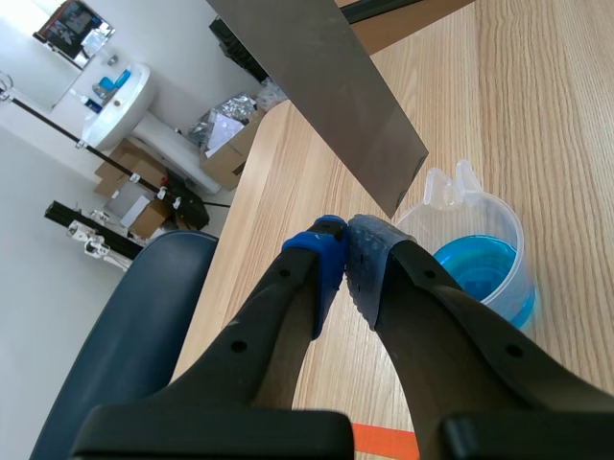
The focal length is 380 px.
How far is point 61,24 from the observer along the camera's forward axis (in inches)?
74.98

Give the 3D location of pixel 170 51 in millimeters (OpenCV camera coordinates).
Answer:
(-803, -1067, 2145)

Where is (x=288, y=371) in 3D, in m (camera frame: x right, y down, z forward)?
(-0.005, 0.030, 0.083)

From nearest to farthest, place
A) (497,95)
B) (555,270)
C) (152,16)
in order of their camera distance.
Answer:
(555,270) → (497,95) → (152,16)

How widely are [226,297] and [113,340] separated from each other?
0.619 feet

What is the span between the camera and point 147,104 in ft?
6.421

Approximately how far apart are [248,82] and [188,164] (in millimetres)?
694

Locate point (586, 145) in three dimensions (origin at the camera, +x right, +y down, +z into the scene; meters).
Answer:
(0.227, -0.076, 0.307)

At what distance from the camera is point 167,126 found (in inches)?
84.85

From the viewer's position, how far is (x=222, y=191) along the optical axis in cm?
228.0

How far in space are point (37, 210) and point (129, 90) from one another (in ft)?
2.488

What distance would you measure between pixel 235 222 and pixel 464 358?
0.543 metres

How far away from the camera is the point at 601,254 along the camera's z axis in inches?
10.28

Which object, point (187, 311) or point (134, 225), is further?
point (134, 225)

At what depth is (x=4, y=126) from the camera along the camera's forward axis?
1956 millimetres

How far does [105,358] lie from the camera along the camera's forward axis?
531mm

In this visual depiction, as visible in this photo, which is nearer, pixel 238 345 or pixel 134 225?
pixel 238 345

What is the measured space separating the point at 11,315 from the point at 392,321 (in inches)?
63.65

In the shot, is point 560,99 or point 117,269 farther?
point 117,269

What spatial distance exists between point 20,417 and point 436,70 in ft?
4.745

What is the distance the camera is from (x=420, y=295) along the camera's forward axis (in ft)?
0.280

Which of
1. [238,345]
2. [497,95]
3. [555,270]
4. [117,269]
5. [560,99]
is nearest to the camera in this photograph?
[238,345]

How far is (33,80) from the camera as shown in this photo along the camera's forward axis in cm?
197.7
